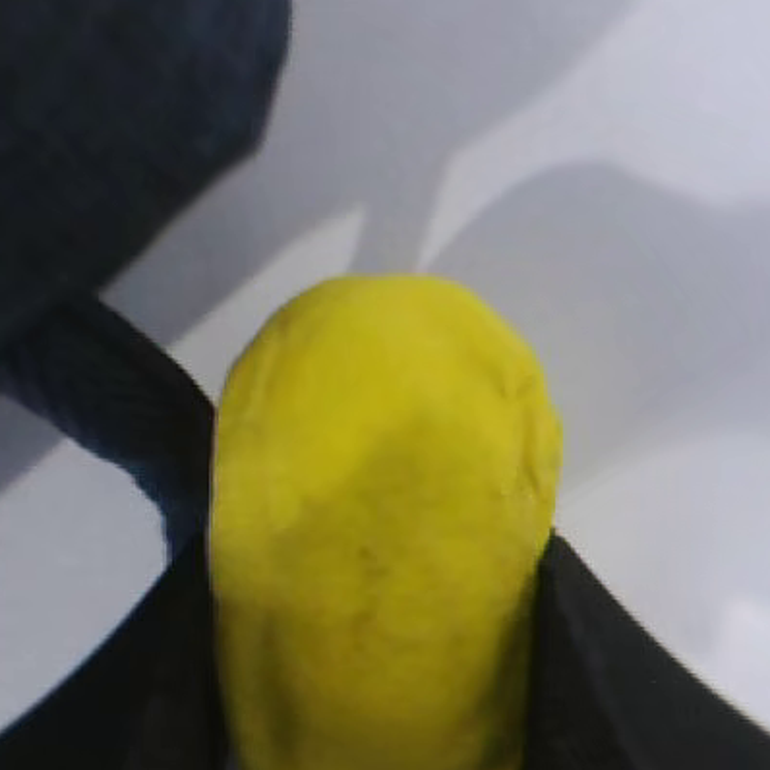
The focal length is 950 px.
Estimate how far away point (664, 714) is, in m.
0.08
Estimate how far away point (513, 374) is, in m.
0.10
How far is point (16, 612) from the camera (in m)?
0.18
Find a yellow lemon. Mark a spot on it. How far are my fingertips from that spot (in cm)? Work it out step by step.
Where the fingertips would meet: pixel (372, 599), depth ≈ 12.1 cm
Yellow lemon: pixel (387, 444), depth ≈ 9.8 cm
Forward = object depth - fingertip depth = 9.8 - 12.1 = -2.3 cm
Right of the fingertips ≈ 0.2 cm
Down from the fingertips ≈ -2.1 cm
Straight-line distance = sqrt(forward^2 + right^2 + down^2) = sqrt((-2.3)^2 + 0.2^2 + (-2.1)^2) = 3.1 cm
